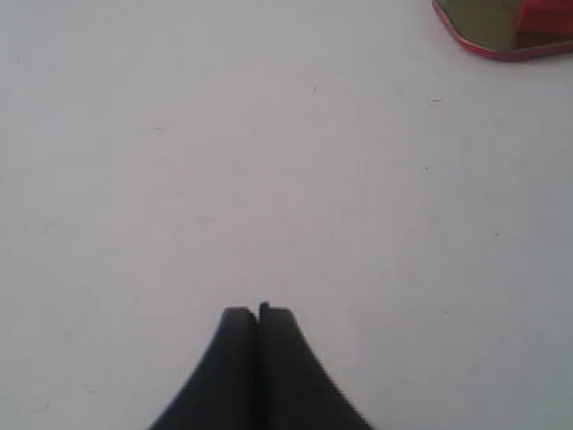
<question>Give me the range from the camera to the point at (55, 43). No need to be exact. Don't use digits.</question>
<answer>thirty-six centimetres</answer>
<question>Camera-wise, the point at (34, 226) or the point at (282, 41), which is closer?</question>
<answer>the point at (34, 226)</answer>
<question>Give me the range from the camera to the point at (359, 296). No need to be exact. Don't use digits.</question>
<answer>twenty-four centimetres</answer>
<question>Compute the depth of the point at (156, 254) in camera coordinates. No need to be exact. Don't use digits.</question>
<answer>twenty-six centimetres</answer>
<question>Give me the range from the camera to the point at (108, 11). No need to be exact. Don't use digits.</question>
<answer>thirty-eight centimetres</answer>
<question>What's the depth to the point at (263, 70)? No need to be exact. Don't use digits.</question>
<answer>thirty-four centimetres</answer>
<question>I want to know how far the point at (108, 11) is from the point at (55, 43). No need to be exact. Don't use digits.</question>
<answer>four centimetres</answer>
